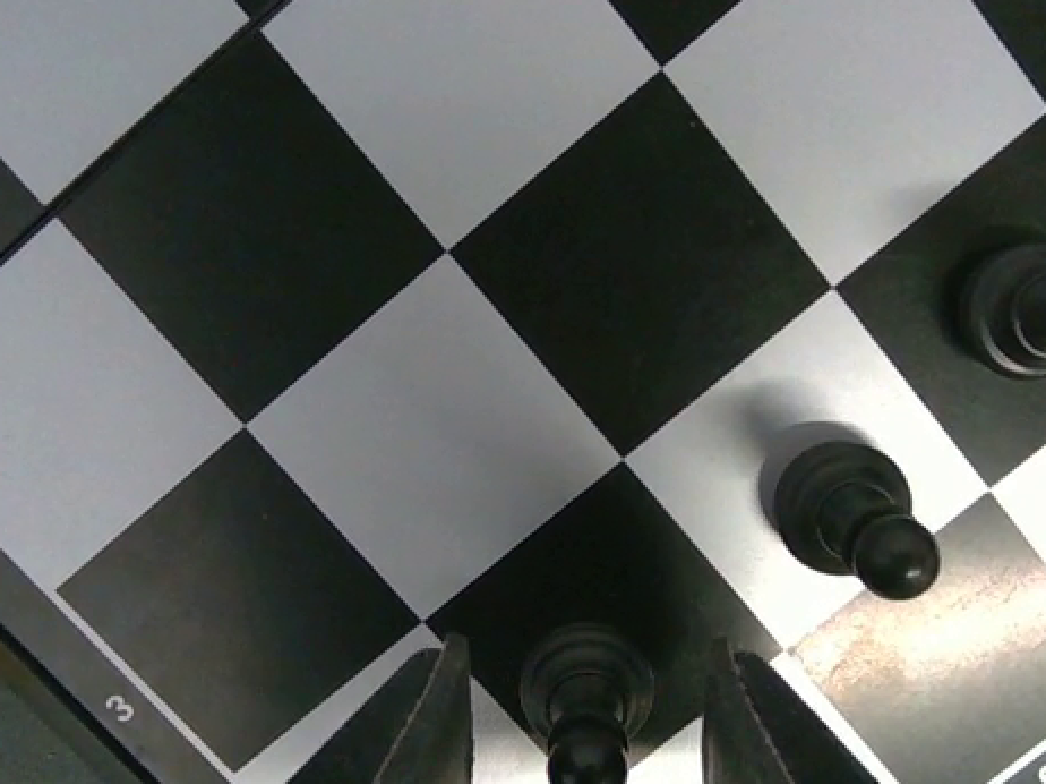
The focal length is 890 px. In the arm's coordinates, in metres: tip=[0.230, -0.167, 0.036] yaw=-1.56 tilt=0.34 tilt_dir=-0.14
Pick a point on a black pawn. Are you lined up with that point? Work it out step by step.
Black pawn: pixel (587, 708)
Spot straight below the gripper: (591, 698)
Error right in the picture ≈ 0.000 m
Error up in the picture ≈ -0.001 m
Picture right, in the arm's axes = (cos(yaw), sin(yaw)) = (cos(-1.56), sin(-1.56)) = (0.011, -1.000)
Picture up, in the arm's axes = (-sin(yaw), cos(yaw)) = (1.000, 0.011)
Move = error right × picture right + error up × picture up = 0.000 × (0.011, -1.000) + (-0.001) × (1.000, 0.011) = (-0.001, 0.000) m
Target = tip + move = (0.230, -0.167) + (-0.001, 0.000) = (0.229, -0.167) m
Distance to move = √((-0.001)² + 0.000²) = 0.001 m
Lined up (within 0.02 m)? 0.001 < 0.02, so yes
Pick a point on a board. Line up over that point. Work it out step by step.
Board: pixel (426, 114)
Spot straight below the gripper: (591, 698)
Error right in the picture ≈ -0.018 m
Error up in the picture ≈ 0.063 m
Picture right, in the arm's axes = (cos(yaw), sin(yaw)) = (cos(-1.56), sin(-1.56)) = (0.011, -1.000)
Picture up, in the arm's axes = (-sin(yaw), cos(yaw)) = (1.000, 0.011)
Move = error right × picture right + error up × picture up = -0.018 × (0.011, -1.000) + 0.063 × (1.000, 0.011) = (0.063, 0.019) m
Target = tip + move = (0.230, -0.167) + (0.063, 0.019) = (0.293, -0.148) m
Distance to move = √(0.063² + 0.019²) = 0.066 m
Lined up already (within 0.02 m)? 0.066 ≥ 0.02, so no
